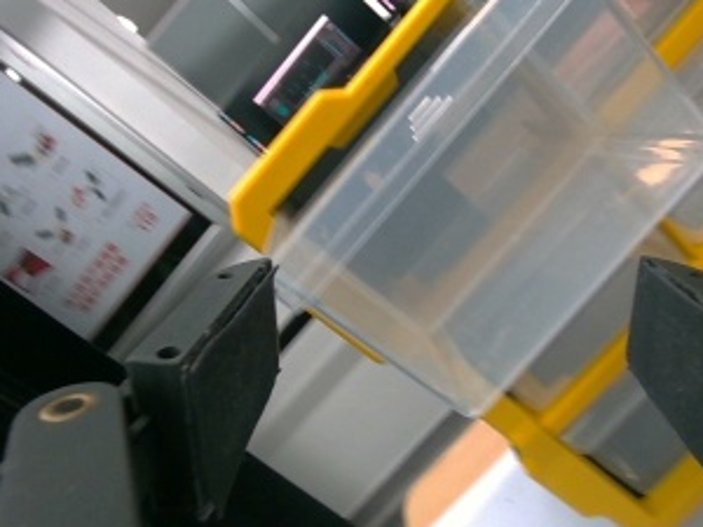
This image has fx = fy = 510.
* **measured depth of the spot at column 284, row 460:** 5 feet
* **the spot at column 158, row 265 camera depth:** 5 feet
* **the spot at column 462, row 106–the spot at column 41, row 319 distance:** 5 feet
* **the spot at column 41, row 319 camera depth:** 5 feet
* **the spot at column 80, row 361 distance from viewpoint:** 4 feet
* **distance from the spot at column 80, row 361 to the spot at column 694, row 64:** 5 feet
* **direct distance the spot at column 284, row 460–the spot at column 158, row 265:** 2 feet
